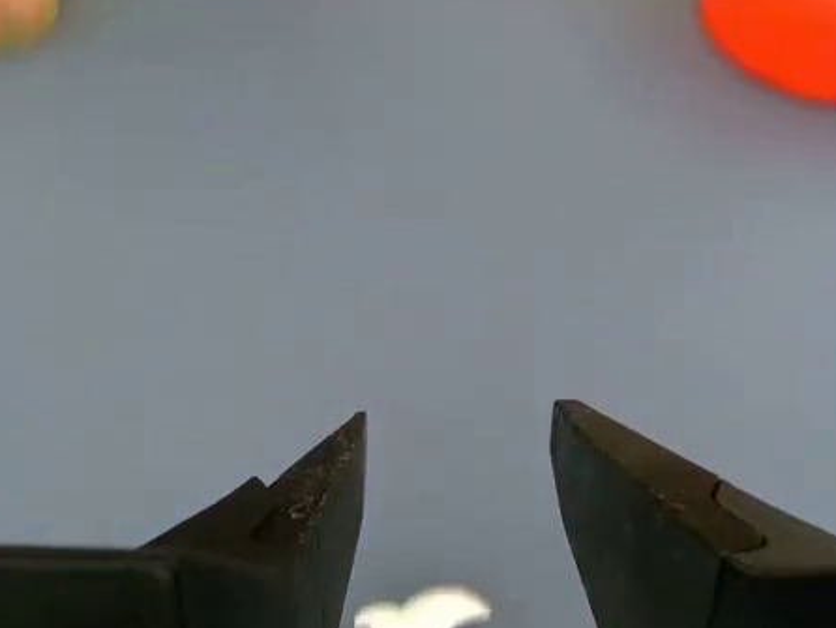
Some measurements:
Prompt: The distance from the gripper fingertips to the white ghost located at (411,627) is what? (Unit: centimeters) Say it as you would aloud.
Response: Seven centimetres.

